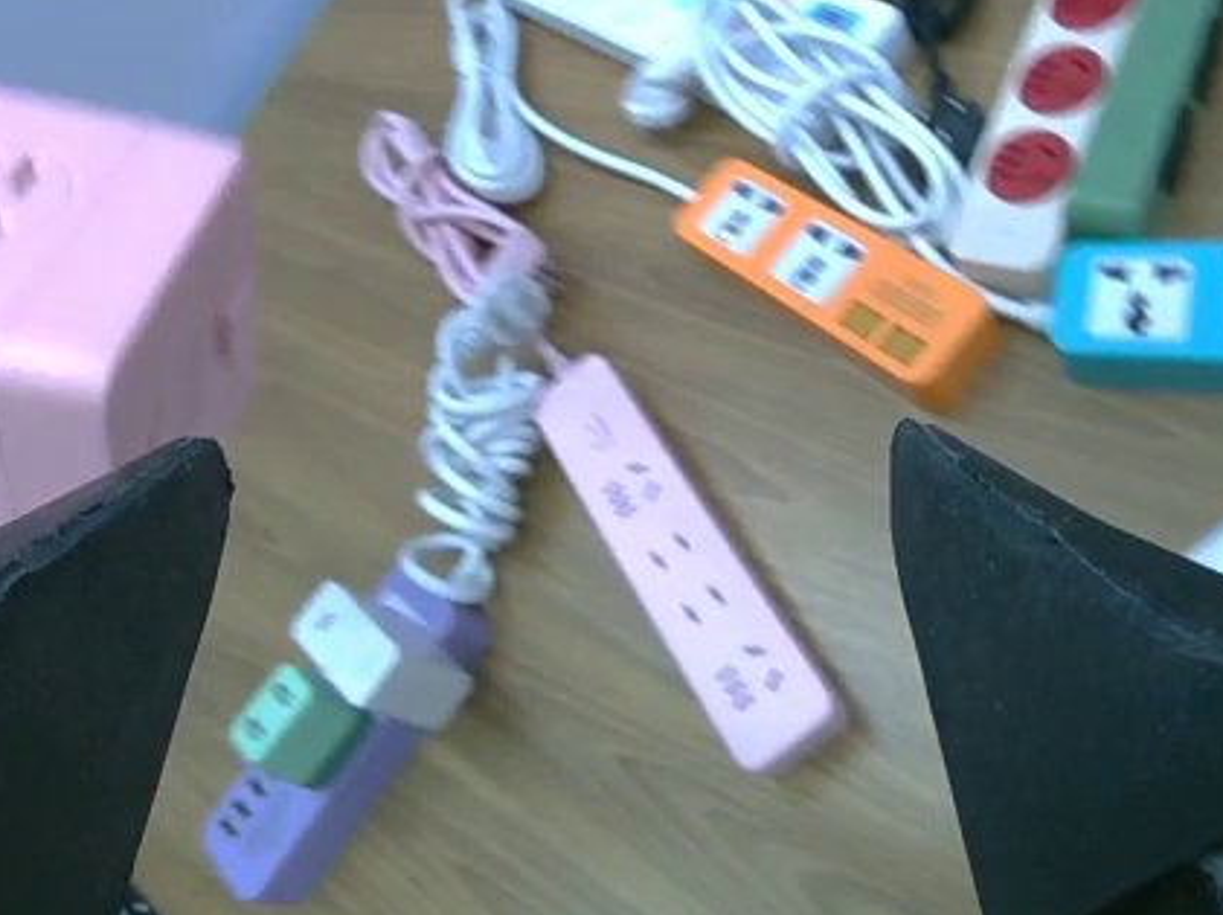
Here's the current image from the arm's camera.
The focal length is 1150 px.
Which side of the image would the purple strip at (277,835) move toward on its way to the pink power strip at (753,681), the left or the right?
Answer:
right
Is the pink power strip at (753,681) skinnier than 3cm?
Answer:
No
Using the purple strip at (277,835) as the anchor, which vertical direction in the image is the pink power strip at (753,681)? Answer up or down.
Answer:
up
